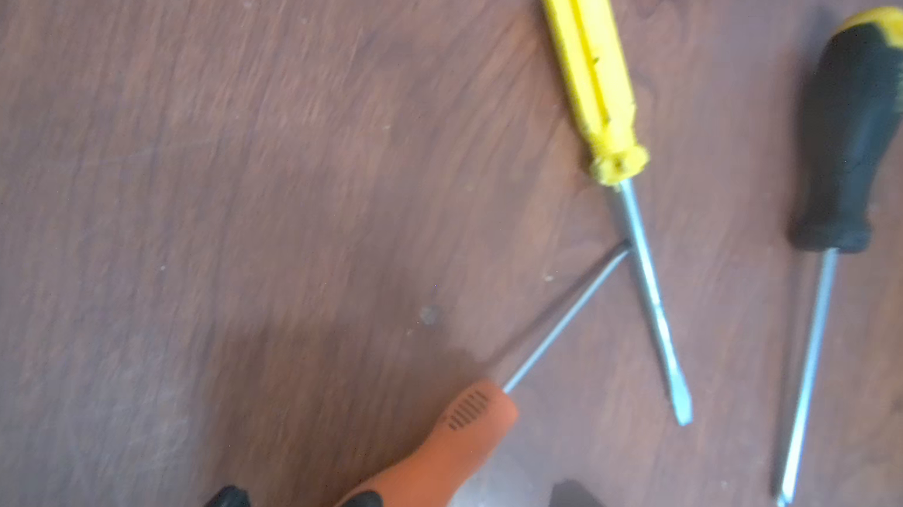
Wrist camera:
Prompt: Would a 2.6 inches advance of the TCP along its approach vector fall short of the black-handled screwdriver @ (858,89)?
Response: yep

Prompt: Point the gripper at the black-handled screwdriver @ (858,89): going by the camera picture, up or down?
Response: up

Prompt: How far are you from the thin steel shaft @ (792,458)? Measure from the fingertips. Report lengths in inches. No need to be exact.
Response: 7

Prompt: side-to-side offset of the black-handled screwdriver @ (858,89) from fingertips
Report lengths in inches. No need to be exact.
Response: right: 7

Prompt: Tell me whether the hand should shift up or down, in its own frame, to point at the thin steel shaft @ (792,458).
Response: down

